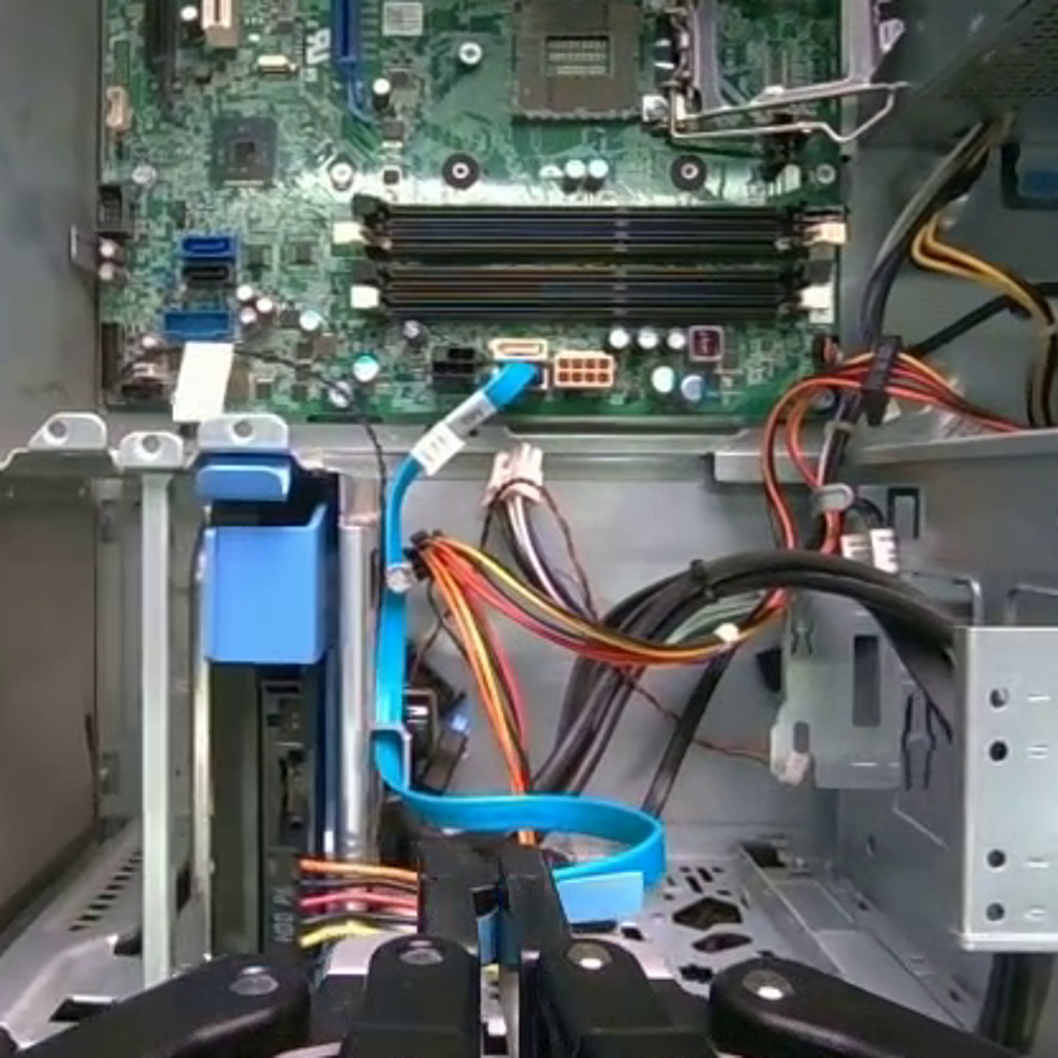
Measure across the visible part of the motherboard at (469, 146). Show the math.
Actual size ≈ 24.5 cm
Edge pixels: (103, 144), (841, 149)
Size in pixels = √((841 − 103)² + (149 − 144)²) = 738 px
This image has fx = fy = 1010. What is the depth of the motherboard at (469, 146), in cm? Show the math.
Distance from the camera = focal length × actual size ÷ size in pixels = 1010 × 24.5 ÷ 738 = 33.5 cm
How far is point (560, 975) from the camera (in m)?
0.109
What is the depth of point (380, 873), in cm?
19.4
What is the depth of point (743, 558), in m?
0.284
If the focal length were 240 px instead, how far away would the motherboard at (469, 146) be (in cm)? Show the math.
Distance from the camera = focal length × actual size ÷ size in pixels = 240 × 24.5 ÷ 738 = 8.0 cm
